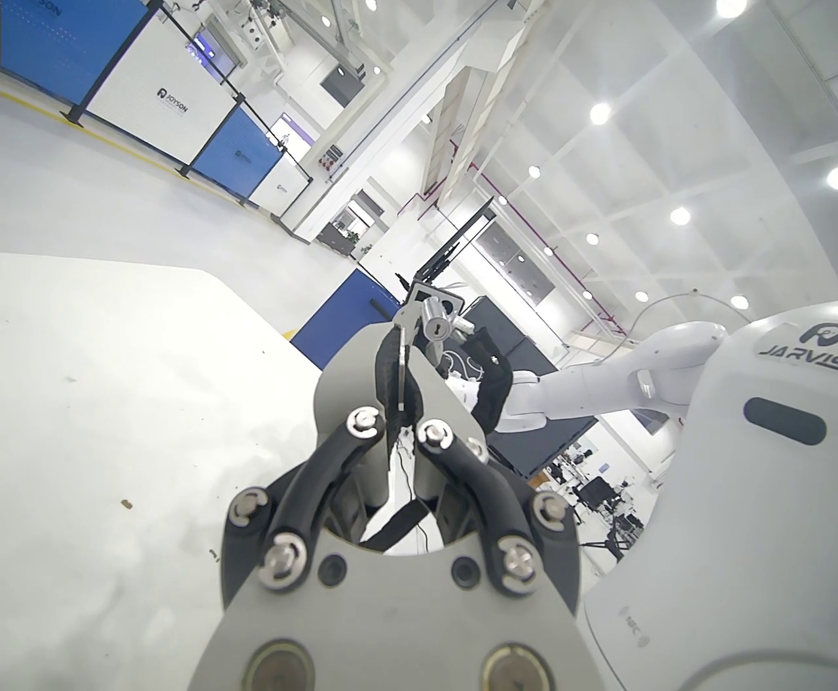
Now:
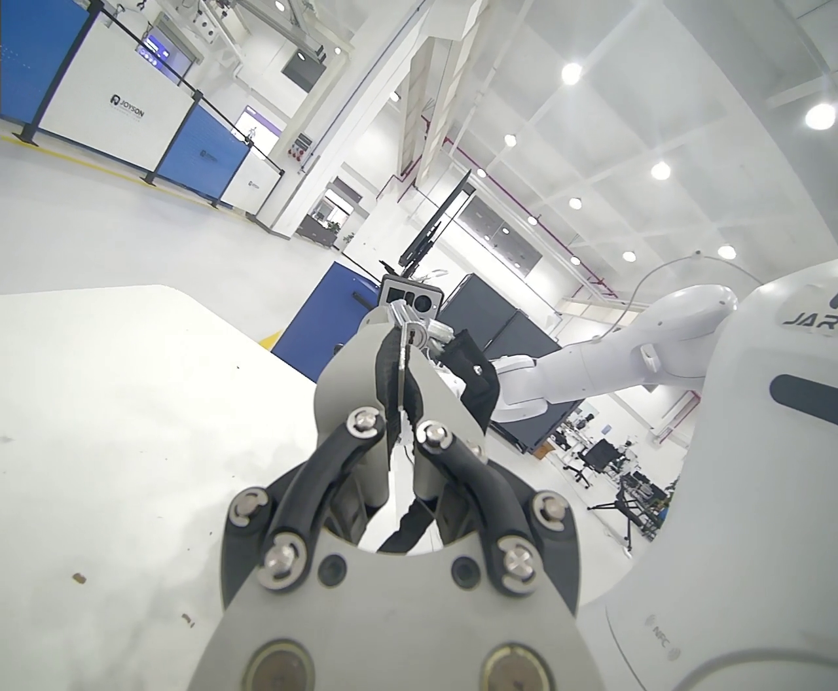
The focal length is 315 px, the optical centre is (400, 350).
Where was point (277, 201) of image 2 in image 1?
[303, 206]
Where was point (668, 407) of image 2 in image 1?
[667, 453]
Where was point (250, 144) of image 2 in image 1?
[283, 149]
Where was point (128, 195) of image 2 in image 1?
[162, 185]
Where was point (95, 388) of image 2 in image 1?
[144, 349]
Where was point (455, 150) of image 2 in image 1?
[480, 176]
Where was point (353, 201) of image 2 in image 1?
[375, 214]
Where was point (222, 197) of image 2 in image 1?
[251, 197]
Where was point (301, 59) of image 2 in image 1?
[340, 74]
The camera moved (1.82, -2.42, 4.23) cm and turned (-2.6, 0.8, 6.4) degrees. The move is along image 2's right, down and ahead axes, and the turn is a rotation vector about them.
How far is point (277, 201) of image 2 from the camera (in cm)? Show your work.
Same point in image 1: (303, 206)
Lens distortion: small
With the camera's turn undone = (303, 206) rotated by (2.6, -0.8, -6.4) degrees = (279, 200)
Parallax in x = 279 - 277 = 2 px, too small to triangulate
Depth ≈ 570.7 cm
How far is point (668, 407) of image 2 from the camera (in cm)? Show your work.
Same point in image 1: (667, 453)
Lens distortion: too large to triangulate
Depth ≈ 662.7 cm
